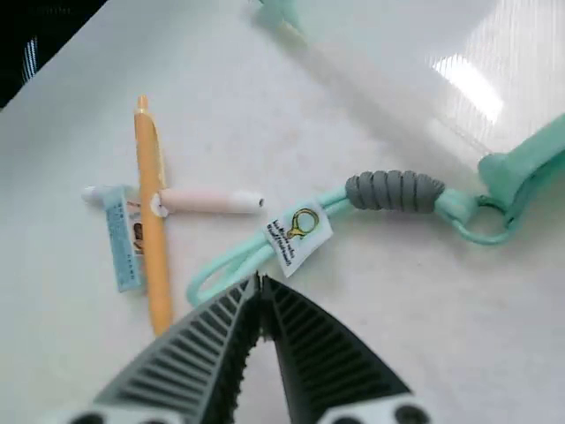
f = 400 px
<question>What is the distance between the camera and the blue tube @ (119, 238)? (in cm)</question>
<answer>It's 19.8 cm away.</answer>
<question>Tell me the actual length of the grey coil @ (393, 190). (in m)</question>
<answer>My estimate is 0.034 m.</answer>
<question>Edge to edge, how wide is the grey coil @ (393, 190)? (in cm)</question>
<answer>My estimate is 1.5 cm.</answer>
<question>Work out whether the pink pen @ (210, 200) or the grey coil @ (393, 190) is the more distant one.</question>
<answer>The pink pen is further away.</answer>
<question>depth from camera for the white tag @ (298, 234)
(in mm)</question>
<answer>Depth: 151 mm.</answer>
